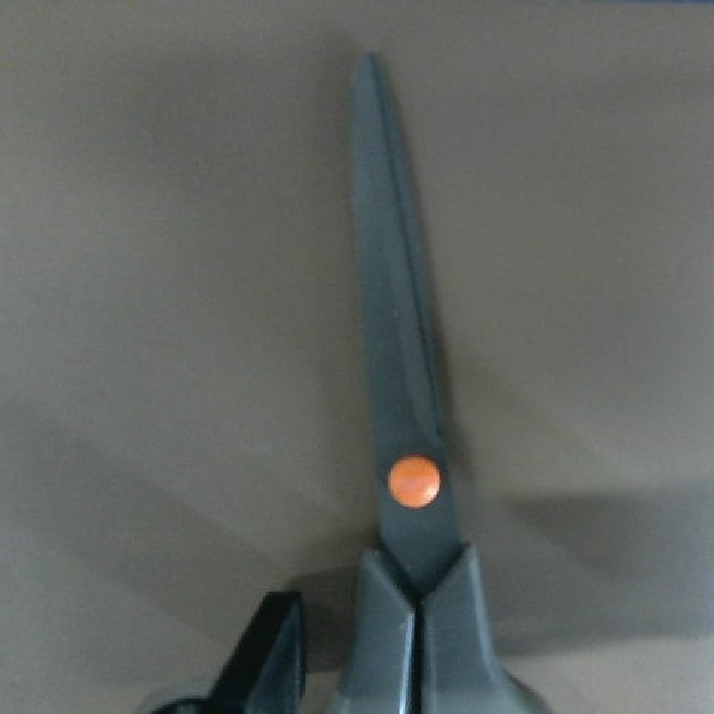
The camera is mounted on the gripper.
Euclidean distance to the blade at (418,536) from fingertips (inches): 1.4
Euclidean distance to the scissors at (423,658) from fingertips (inches): 1.0
